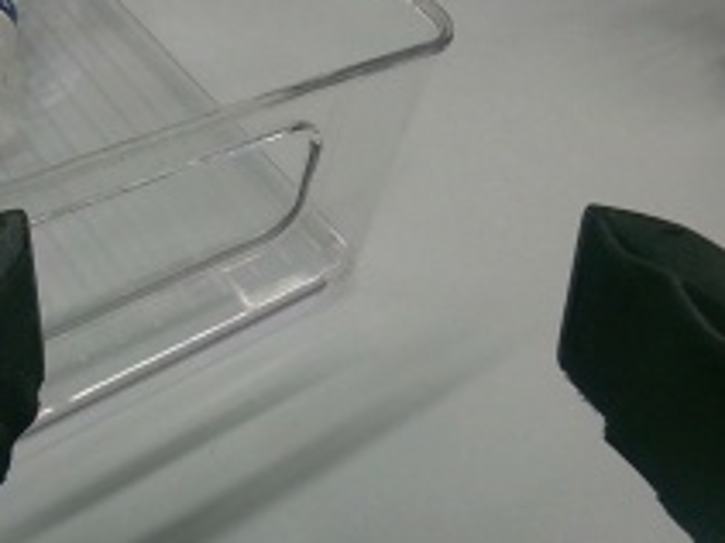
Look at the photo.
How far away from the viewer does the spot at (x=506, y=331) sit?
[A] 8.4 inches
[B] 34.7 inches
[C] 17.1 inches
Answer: A
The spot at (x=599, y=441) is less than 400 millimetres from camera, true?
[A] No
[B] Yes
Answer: B
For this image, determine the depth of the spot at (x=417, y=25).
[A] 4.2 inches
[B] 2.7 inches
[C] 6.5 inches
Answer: C
